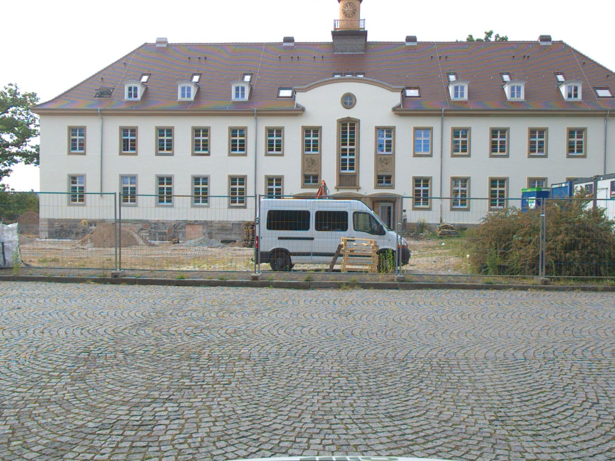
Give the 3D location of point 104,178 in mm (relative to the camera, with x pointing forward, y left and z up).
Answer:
(50511, 16458, 4021)

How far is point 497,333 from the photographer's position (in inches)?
326

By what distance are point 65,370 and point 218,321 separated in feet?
10.1

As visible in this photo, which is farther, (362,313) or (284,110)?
(284,110)

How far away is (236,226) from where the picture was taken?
164 ft

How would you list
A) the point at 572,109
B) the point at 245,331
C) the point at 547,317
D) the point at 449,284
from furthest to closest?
the point at 572,109 → the point at 449,284 → the point at 547,317 → the point at 245,331

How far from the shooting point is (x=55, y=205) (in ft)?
167

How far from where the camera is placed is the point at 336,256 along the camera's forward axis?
1793 cm

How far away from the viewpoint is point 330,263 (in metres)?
20.9

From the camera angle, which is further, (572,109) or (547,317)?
(572,109)

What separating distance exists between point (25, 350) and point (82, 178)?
4699cm

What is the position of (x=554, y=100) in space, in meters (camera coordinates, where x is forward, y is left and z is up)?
(48.86, -19.57, 9.85)

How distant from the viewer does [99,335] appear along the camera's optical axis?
7.90m

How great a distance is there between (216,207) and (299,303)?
130 feet

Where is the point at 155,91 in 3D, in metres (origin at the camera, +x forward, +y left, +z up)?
(52.19, 12.76, 11.10)

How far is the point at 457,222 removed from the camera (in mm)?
48669

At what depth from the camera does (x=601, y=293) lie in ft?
45.1

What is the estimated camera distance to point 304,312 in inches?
393

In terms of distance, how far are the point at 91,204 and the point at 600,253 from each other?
43043 millimetres

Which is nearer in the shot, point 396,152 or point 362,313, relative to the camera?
point 362,313

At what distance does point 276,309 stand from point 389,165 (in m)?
39.8

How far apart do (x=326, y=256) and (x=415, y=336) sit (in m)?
12.7

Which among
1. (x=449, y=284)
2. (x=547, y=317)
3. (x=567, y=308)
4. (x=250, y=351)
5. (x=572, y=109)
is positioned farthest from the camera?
(x=572, y=109)
